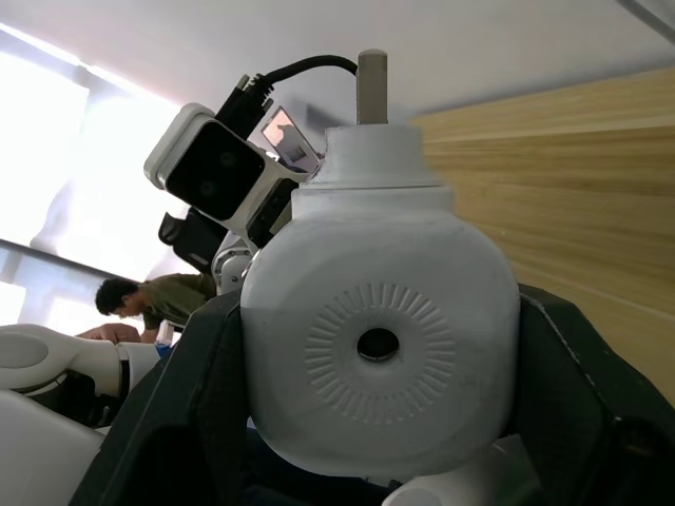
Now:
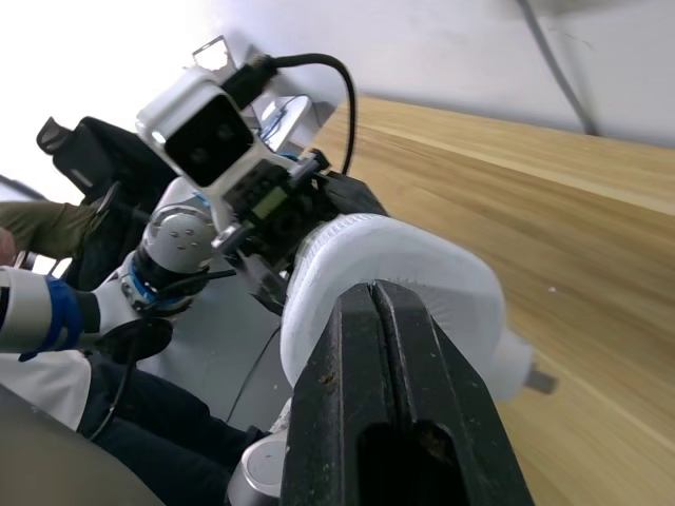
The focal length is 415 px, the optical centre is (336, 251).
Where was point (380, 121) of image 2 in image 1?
[443, 132]
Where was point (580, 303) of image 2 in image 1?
out of view
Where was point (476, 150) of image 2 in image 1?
[556, 125]
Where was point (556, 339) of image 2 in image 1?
out of view
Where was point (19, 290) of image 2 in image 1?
[136, 362]
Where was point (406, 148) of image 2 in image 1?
[479, 148]
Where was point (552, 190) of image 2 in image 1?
[664, 136]
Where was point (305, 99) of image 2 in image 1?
hidden
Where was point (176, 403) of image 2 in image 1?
hidden
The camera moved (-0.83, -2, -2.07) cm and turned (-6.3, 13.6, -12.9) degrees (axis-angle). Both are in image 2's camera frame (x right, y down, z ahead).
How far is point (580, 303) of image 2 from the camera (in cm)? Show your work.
Same point in image 1: out of view, so can't triangulate
Depth ≈ 33.9 cm
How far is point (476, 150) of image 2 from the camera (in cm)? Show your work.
Same point in image 1: (556, 125)
Lens distortion: small
Without the rotation = (556, 125) rotated by (6.3, -13.6, 12.9) degrees = (473, 128)
Parallax in y = 128 - 150 = -22 px
Pixels from centre = 128 - 251 = -123 px
Depth = (focal length * move down - pixels from centre * move ahead) / parallax = (415 * (-2) - (-123) * (-2.07)) / (-22) = (-830 - 254.61) / (-22) = -1084.61 / (-22) = 49.3 cm
